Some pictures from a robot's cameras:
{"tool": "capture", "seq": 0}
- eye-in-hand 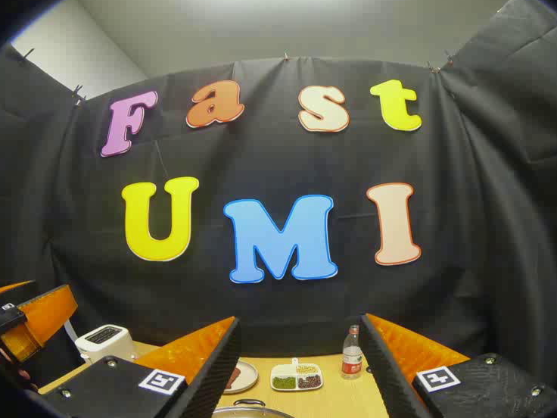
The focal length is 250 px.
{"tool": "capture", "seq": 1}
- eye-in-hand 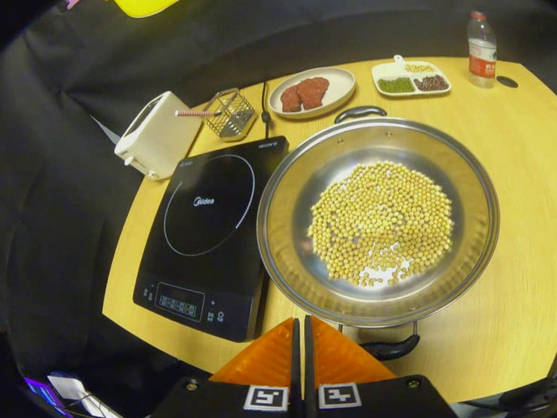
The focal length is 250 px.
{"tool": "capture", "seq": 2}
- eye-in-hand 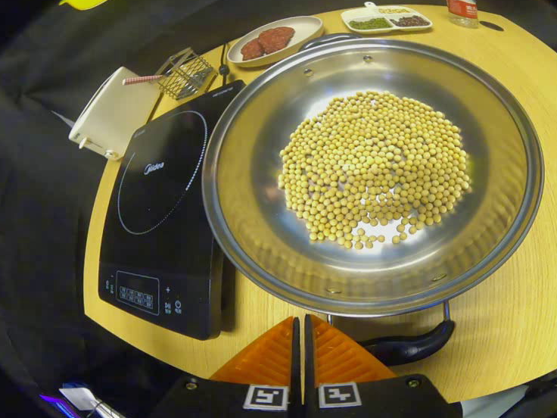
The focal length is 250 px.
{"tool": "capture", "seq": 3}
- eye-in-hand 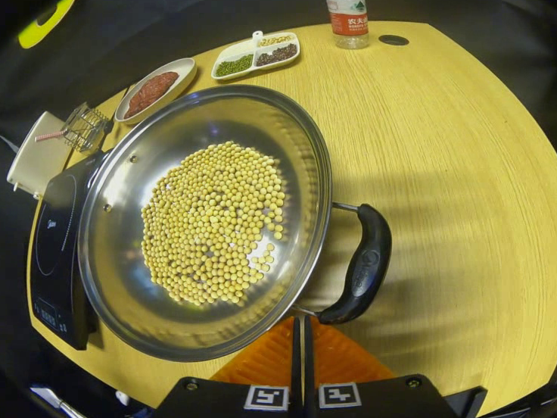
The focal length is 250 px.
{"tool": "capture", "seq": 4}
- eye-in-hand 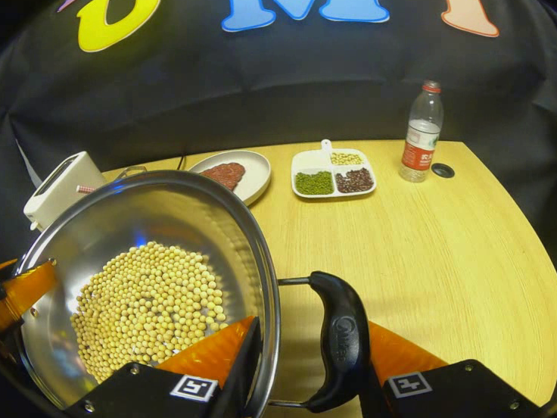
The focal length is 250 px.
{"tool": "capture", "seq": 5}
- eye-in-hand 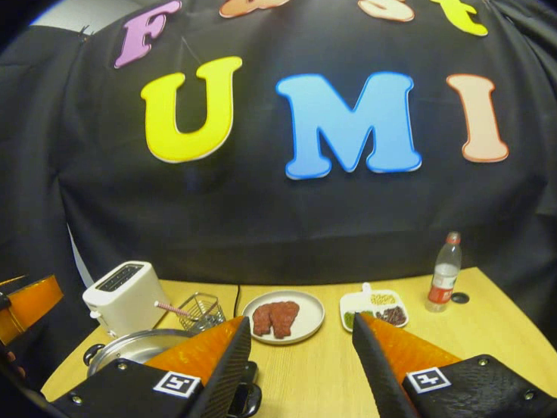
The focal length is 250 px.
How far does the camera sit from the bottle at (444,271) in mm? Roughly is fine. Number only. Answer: 444
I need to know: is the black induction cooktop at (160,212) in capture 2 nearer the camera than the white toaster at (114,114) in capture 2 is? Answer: yes
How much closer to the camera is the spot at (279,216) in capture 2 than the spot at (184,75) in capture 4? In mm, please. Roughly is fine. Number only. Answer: 243
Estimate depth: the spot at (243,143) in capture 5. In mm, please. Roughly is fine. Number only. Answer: 600
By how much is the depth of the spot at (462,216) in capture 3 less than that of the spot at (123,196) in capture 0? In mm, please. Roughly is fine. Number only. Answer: 644
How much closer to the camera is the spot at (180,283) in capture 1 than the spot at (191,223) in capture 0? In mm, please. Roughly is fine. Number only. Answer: 476
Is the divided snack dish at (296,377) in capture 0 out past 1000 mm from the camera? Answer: no
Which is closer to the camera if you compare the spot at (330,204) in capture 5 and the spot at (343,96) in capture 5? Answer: spot at (343,96) in capture 5
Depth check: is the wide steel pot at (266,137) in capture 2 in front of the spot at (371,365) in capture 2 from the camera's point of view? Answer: no
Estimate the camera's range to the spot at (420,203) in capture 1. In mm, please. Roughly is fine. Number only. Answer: 264
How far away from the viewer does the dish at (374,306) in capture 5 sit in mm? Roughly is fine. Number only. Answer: 546
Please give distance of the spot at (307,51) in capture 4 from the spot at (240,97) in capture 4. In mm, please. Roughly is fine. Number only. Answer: 197
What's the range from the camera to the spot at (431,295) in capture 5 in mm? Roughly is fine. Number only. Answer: 483
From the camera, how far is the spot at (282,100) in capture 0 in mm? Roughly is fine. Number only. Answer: 843
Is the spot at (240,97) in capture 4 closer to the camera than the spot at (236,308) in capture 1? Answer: no
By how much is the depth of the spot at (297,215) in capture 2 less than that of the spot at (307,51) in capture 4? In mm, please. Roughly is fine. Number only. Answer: 196
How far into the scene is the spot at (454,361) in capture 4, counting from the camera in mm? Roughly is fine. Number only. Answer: 175
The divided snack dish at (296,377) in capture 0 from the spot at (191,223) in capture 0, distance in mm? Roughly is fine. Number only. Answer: 678
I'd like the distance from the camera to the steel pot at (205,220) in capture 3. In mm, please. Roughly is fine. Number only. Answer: 233
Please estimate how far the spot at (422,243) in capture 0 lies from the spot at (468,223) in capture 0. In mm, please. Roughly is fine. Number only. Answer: 222
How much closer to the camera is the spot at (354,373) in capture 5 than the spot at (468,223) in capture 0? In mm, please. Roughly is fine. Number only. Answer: 337
